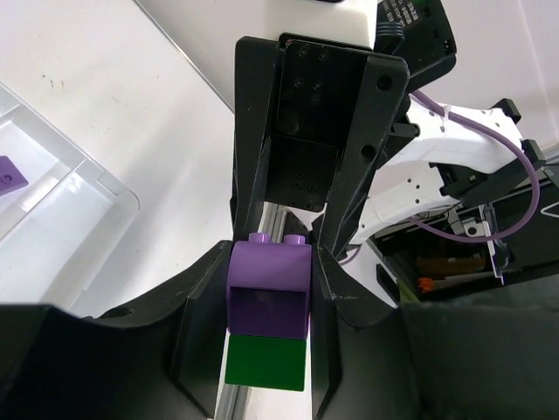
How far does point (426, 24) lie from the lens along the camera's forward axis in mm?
217

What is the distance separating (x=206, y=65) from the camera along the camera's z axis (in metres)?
0.756

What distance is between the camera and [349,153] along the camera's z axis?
0.564ft

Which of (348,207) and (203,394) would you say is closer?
(203,394)

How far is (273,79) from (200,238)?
0.400 meters

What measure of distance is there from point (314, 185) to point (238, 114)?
0.069 meters

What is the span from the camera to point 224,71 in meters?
0.760

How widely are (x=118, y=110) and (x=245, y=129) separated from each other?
0.407 metres

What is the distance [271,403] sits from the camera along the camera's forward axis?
1.698 ft

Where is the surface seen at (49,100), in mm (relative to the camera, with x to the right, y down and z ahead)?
(-285, -139, 420)

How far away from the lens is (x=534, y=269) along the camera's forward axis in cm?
353.1

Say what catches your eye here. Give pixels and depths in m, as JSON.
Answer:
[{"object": "green brick", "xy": [266, 362], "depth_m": 0.136}]

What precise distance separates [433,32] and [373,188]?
2.371 feet

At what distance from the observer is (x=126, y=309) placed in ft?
0.251

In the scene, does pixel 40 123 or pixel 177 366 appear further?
pixel 40 123

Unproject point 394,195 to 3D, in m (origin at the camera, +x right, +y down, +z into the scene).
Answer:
(0.184, -0.028, 0.550)

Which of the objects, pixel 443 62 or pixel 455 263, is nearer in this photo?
pixel 443 62

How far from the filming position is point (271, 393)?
526 millimetres
